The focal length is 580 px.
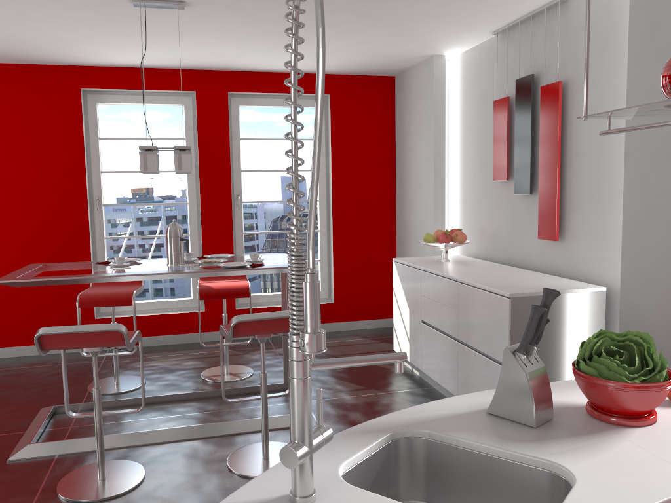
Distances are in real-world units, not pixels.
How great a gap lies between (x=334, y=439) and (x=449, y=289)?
8.60ft

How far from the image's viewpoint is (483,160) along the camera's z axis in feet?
15.3

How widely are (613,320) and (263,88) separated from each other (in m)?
3.78

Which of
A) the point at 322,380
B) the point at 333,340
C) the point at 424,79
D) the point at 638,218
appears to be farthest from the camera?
the point at 333,340

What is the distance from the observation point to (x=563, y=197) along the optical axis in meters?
3.71

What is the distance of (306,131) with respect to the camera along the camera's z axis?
19.3 ft

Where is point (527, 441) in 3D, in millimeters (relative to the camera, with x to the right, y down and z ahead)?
(428, 423, 1296)

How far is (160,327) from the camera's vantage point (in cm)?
558

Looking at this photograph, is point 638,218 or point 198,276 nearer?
point 638,218

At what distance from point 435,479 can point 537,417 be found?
281 mm

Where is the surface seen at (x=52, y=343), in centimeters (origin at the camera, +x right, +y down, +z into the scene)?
(-130, 42, 267)

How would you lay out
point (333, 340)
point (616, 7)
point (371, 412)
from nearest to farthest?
point (616, 7)
point (371, 412)
point (333, 340)

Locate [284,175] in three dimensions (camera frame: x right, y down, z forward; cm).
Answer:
(-52, -77, 586)

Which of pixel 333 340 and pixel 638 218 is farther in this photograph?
pixel 333 340

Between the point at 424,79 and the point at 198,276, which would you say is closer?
the point at 198,276

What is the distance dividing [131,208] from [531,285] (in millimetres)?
3809

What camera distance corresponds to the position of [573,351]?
10.7ft

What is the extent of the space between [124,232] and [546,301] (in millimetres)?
4880

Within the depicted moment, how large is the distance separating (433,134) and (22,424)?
382 cm

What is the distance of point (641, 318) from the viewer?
2.83m

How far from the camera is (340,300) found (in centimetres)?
601

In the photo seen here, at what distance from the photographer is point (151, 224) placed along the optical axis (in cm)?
559

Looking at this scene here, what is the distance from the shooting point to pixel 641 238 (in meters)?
2.82
